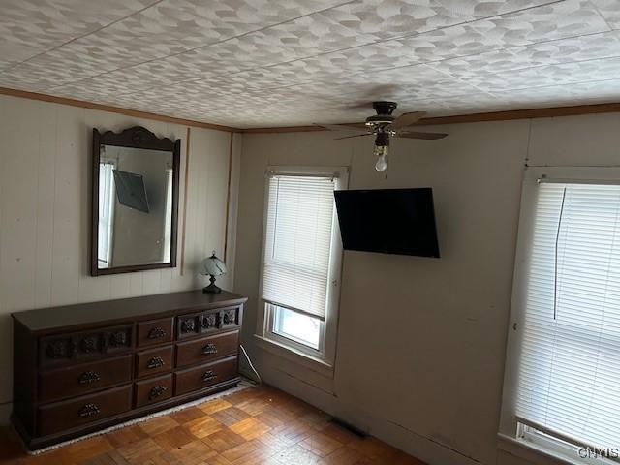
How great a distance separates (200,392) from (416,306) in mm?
1871

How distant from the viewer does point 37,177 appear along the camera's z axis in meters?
3.20

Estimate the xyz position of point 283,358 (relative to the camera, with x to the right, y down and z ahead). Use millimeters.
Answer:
(-227, 1077, 4051)

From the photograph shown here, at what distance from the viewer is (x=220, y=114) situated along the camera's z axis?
3.50 m

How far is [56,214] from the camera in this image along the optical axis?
10.8ft

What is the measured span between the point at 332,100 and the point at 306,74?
530mm

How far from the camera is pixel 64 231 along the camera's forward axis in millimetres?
3348

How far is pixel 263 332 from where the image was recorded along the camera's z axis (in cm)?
421

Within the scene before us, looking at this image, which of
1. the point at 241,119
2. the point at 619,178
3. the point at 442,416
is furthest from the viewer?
the point at 241,119

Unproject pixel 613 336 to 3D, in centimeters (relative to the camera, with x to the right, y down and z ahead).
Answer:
(152, 52, 238)

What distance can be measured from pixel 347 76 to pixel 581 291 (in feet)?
5.39

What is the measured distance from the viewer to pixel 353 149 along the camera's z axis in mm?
3518

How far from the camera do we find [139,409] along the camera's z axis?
3424 millimetres

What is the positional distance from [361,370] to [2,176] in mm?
2756

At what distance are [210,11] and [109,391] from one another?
2734mm

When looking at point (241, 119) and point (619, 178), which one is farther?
point (241, 119)

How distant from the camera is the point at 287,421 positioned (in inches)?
141

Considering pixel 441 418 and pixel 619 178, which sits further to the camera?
pixel 441 418

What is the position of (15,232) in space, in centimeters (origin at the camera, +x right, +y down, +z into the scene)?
(-194, 0, 313)

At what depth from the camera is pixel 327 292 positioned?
3670 mm

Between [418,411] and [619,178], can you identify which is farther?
[418,411]

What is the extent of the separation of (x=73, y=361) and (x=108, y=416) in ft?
1.62

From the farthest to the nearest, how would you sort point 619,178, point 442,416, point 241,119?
point 241,119 > point 442,416 > point 619,178
